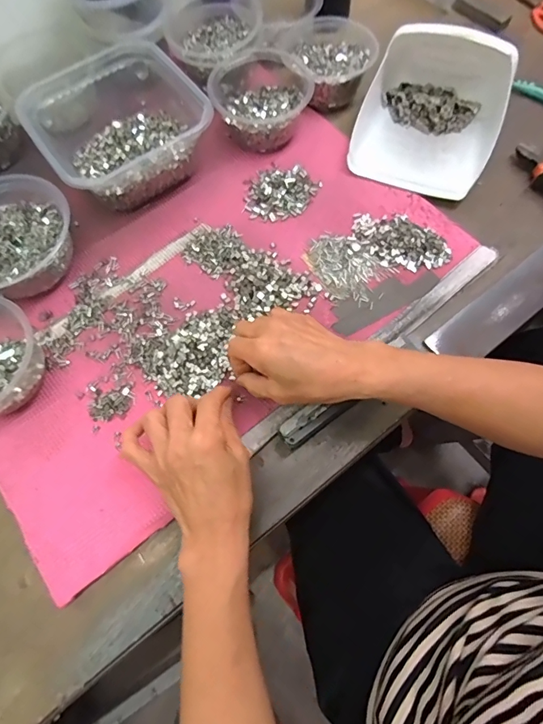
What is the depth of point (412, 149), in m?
0.44
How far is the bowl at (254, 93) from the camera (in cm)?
50.7
